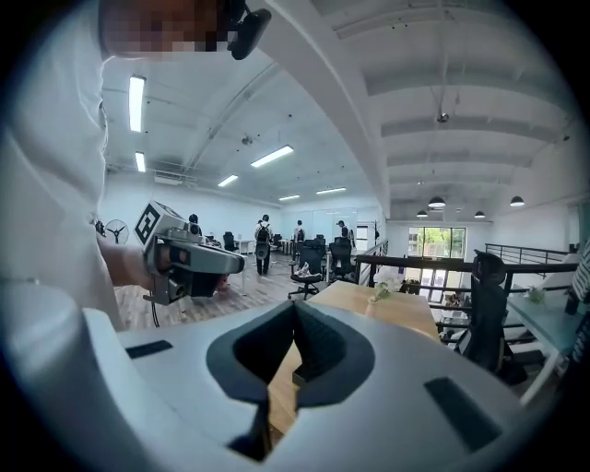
Q1. What's the length of the vector from point (282,274) to point (404,189)? Report lengths in m. Roughly is fine.
A1. 5.7m

Q2. Depth of point (237,206) from the viewer? Report lengths in m. Roughly is fine.
A2. 5.8m

Q3. Verify: point (357,290) has smaller depth from the camera than point (329,260).
A3. Yes

Q4. Work out which of point (298,206) and point (407,157) is closer to the camera.
A4. Point (407,157)

Q5. How far away from the viewer does point (282,274) sit? Report lengths in m. Roughly is fine.
A5. 3.9m

